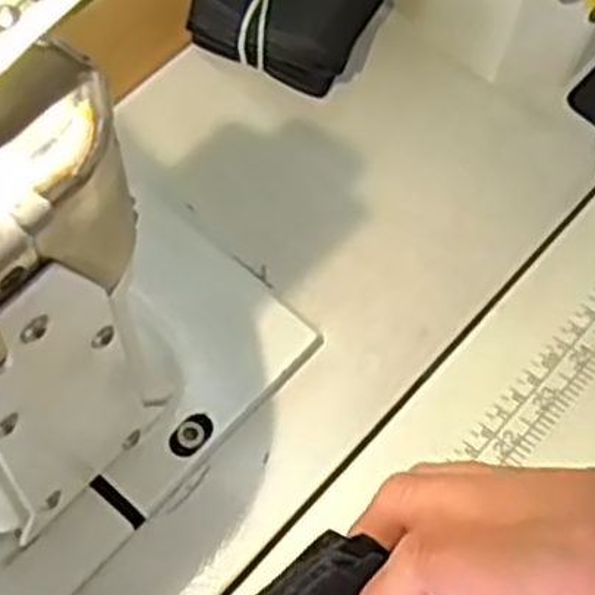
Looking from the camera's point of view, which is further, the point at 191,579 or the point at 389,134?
the point at 389,134

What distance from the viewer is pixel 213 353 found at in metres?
0.394

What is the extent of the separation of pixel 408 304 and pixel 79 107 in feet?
0.692

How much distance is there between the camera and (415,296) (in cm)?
42.3

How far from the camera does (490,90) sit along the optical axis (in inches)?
18.58

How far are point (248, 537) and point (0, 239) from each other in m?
0.184

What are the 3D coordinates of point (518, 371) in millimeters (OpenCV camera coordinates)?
(87, 29, 404)

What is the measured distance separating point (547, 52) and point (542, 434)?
18.7 centimetres

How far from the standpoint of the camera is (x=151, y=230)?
0.415 meters

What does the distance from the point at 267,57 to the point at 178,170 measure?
0.061m

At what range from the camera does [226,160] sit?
0.448 m

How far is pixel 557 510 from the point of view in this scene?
264mm

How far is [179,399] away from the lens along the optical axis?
1.261ft

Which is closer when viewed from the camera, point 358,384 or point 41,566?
point 41,566

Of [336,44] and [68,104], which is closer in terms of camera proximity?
[68,104]

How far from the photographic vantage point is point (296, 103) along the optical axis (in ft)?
1.514

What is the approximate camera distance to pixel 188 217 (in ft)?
1.405

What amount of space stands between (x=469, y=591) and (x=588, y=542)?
0.032 m

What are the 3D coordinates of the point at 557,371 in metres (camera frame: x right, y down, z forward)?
(0.103, 0.029, 0.404)

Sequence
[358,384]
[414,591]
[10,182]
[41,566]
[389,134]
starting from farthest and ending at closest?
[389,134]
[358,384]
[41,566]
[414,591]
[10,182]

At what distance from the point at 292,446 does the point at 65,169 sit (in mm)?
186

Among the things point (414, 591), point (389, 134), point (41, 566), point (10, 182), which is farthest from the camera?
point (389, 134)

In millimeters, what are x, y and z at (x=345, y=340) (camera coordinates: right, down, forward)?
(19, 18, 412)
